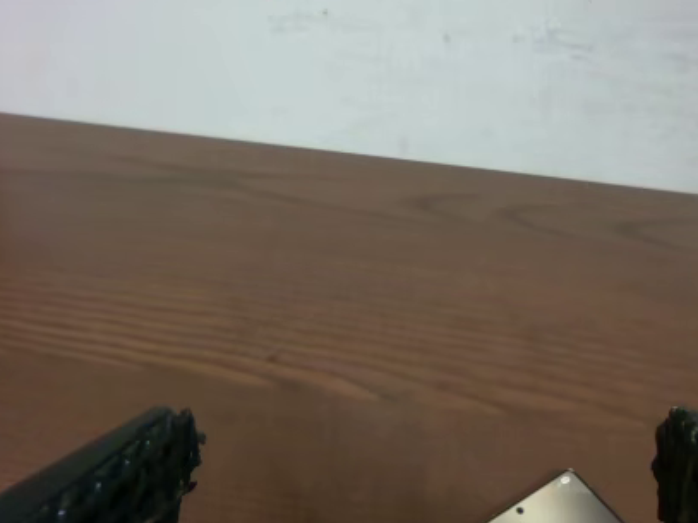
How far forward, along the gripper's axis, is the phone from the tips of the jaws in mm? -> 104
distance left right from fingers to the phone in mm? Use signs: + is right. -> +63
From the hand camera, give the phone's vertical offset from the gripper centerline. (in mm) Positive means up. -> -156
